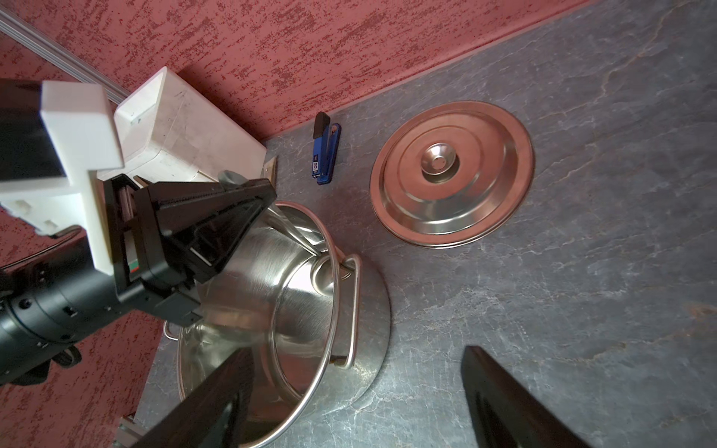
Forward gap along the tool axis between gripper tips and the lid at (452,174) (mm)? 327 millimeters from the fingertips.
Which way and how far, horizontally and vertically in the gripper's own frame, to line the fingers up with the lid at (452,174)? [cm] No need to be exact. The in-plane displacement from the gripper axis to the lid at (452,174) amounts to 15 centimeters to the right and 3 centimeters down.
